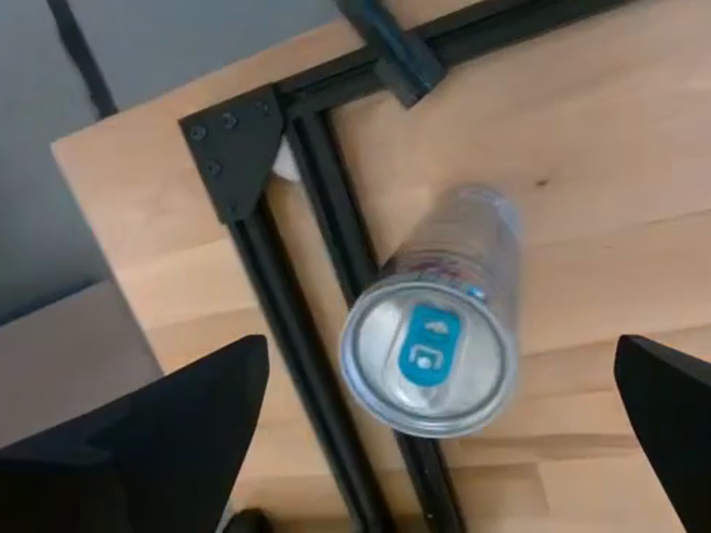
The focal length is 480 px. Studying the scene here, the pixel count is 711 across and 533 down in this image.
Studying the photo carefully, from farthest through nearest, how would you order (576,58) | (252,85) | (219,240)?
1. (219,240)
2. (252,85)
3. (576,58)

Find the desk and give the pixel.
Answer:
(683, 163)

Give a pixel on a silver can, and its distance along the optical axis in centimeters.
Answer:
(434,339), 13.4 centimeters

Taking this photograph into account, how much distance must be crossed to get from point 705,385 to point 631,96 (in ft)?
0.585

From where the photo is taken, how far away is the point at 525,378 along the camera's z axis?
0.276 meters

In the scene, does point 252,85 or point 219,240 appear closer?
point 252,85

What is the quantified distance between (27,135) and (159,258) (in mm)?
1194

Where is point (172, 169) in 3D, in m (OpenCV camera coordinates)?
(-0.110, -0.059, 0.300)

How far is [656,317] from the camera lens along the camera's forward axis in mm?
237

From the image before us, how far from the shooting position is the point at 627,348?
3.80 inches

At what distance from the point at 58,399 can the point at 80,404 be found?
54 millimetres

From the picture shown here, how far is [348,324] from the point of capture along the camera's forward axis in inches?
5.56

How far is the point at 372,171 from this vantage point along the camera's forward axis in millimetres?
262

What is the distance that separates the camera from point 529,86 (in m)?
0.220

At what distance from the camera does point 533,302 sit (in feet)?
0.845

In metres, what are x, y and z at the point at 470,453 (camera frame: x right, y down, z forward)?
(0.076, 0.123, 0.308)

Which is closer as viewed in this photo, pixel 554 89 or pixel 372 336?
pixel 372 336

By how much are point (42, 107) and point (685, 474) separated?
56.47 inches

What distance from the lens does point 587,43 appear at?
0.206 metres
